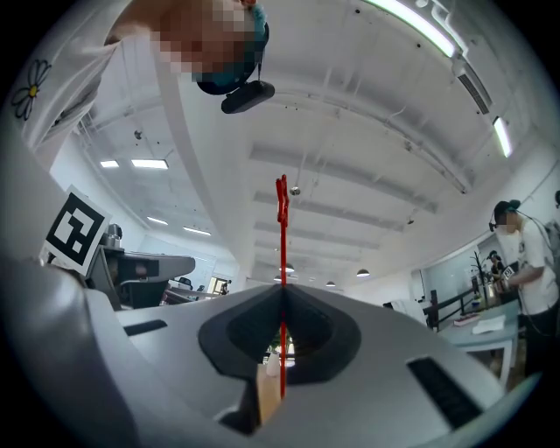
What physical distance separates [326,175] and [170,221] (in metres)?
7.20

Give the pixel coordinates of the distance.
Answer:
(522, 253)

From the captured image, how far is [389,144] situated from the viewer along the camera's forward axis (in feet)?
6.17

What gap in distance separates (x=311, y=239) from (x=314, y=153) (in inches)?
133.26

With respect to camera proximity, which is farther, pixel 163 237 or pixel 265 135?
pixel 163 237

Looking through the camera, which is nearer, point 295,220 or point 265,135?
point 265,135

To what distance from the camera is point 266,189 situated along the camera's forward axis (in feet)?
11.54

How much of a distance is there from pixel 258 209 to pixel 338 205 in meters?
2.48

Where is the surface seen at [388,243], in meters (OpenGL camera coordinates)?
(4.439, -0.975, -4.636)

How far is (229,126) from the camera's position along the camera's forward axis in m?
1.51

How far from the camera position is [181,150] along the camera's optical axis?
0.99 m

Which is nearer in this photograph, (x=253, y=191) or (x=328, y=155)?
(x=328, y=155)

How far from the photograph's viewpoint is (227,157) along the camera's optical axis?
5.839 feet

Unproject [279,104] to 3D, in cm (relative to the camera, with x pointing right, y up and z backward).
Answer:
(-4.5, 170.7, -156.5)

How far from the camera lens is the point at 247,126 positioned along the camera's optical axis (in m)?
2.05

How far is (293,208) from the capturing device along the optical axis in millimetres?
3917

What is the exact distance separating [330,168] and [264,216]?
2696 millimetres

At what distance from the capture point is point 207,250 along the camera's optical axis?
5.53m

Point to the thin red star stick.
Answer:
(282, 262)
